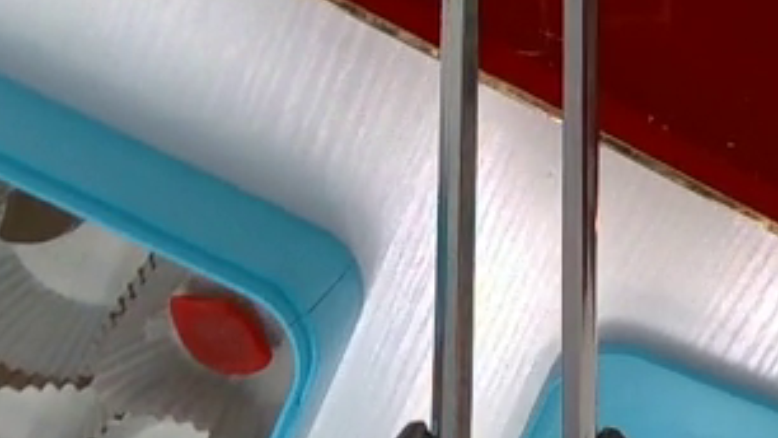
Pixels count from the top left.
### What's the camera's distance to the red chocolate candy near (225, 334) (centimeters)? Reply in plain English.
Roughly 29.2 centimetres.

